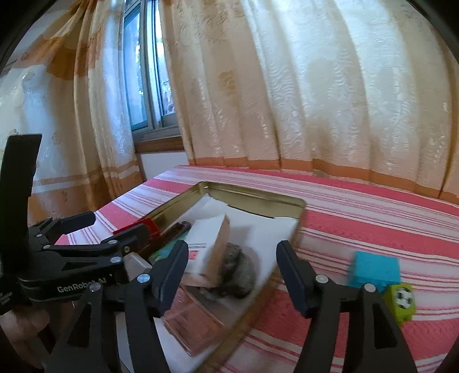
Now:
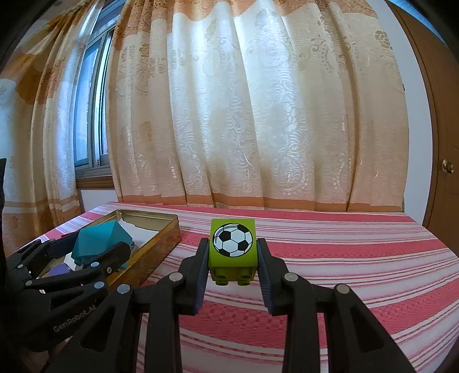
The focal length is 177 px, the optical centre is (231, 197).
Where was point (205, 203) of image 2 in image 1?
[305, 170]
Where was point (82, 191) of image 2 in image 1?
[143, 156]
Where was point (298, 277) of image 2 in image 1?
on the gripper
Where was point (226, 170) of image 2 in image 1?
[332, 133]
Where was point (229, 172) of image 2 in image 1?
[337, 137]
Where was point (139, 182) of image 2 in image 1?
[218, 142]
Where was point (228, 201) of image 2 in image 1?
[331, 170]
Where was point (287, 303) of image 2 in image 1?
on the gripper
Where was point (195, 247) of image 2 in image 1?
[317, 233]
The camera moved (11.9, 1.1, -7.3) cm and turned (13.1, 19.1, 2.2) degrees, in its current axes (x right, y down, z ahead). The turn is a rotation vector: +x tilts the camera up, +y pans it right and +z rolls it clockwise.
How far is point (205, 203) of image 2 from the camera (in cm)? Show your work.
Same point in image 1: (305, 170)
Lens distortion: too large to triangulate
Depth ≈ 54.3 cm
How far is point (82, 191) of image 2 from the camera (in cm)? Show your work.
Same point in image 1: (143, 156)
Lens distortion: too large to triangulate
Depth ≈ 75.1 cm
